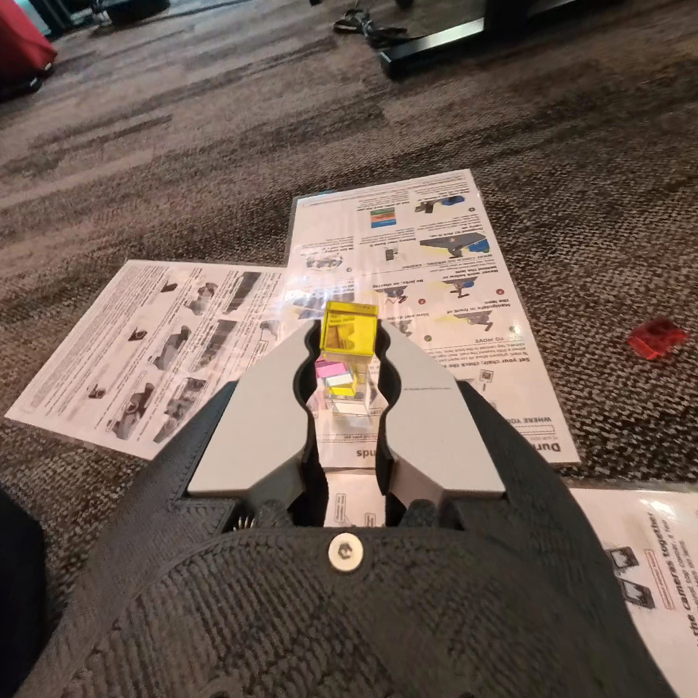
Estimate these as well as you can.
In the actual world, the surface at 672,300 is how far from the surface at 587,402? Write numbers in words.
Fifteen centimetres
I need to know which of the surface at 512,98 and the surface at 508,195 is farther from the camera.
The surface at 512,98
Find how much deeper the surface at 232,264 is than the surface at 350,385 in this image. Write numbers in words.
Twenty centimetres
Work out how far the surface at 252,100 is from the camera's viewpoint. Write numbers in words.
Seventy-seven centimetres
